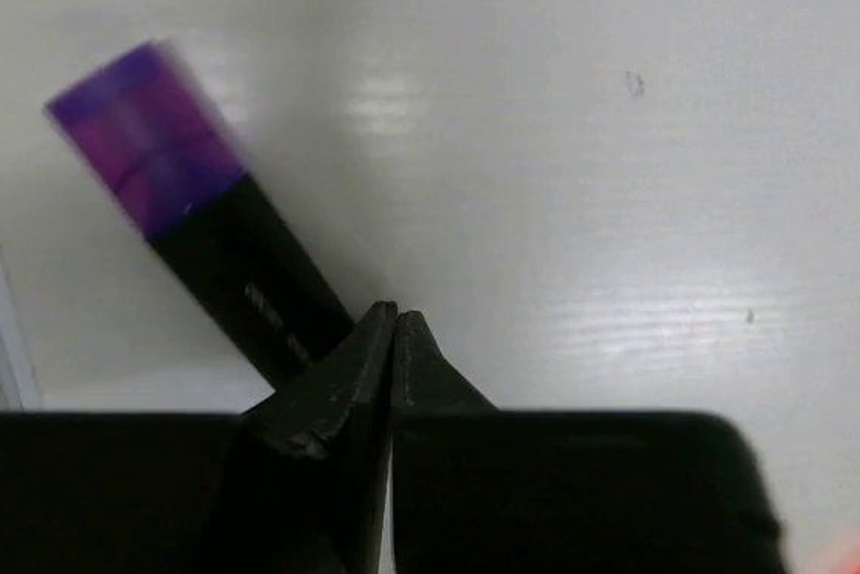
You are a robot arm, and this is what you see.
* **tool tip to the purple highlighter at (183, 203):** 2in.
